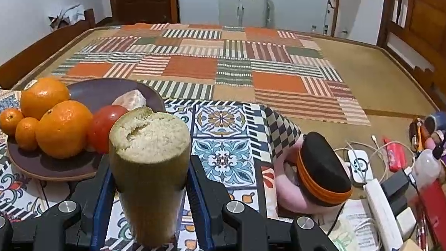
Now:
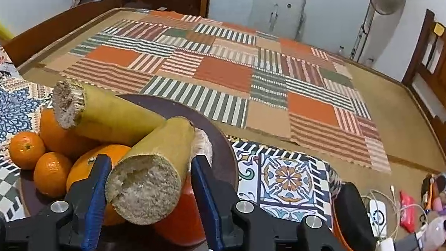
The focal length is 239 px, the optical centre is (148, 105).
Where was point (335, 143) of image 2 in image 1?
[304, 107]
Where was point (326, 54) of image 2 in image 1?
[293, 33]
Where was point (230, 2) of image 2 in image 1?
[199, 5]
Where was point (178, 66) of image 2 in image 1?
[148, 68]
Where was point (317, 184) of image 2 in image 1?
[250, 120]
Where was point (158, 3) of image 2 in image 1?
[133, 19]
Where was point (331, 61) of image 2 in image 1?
[298, 39]
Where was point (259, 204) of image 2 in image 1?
[192, 139]
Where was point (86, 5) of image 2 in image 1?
[62, 30]
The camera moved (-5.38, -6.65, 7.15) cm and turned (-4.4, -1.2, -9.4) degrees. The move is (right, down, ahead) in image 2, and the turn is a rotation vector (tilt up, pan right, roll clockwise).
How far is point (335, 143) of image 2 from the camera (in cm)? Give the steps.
Same point in image 1: (304, 107)
Lens distortion: too large to triangulate
Estimated depth ~ 48.7 cm
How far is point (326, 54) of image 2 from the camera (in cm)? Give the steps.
Same point in image 1: (293, 33)
Lens distortion: too large to triangulate
Estimated depth ~ 96.0 cm
